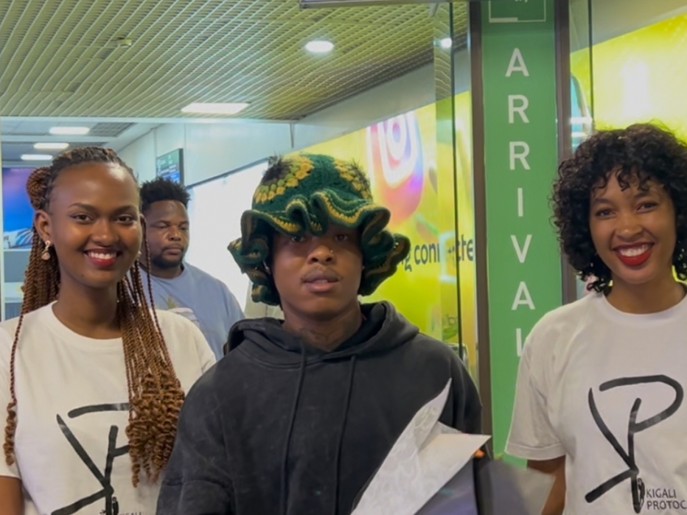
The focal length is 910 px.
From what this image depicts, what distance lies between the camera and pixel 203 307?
3.66 meters

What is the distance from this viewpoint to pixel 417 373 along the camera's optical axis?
4.40 ft

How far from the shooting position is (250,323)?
1.42 meters

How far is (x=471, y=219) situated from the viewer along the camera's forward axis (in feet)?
11.6

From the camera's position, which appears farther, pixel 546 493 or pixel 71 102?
pixel 71 102

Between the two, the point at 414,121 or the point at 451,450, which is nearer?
the point at 451,450

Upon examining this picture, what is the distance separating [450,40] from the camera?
12.1ft

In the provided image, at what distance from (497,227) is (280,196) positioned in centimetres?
229

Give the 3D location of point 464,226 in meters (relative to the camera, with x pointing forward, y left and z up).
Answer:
(3.61, -0.48, 0.12)

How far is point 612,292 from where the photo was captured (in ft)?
6.01

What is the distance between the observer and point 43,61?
5.33m

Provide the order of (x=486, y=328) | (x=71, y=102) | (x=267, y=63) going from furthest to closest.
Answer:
(x=71, y=102) → (x=267, y=63) → (x=486, y=328)

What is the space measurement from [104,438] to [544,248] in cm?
225

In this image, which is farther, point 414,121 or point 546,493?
point 414,121

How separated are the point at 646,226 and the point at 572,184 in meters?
0.20

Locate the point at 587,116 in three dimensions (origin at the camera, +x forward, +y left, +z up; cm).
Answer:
(352, -95, 55)

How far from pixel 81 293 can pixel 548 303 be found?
7.17 ft

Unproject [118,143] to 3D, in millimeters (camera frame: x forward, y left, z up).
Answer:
(8993, 2230, 1132)

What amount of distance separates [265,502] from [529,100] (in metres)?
2.56

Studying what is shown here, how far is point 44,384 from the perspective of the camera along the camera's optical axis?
1648 mm

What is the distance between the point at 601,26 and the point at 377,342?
10.5 ft

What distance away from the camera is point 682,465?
1.62 meters

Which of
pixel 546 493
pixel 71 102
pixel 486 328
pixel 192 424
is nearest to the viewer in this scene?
pixel 546 493
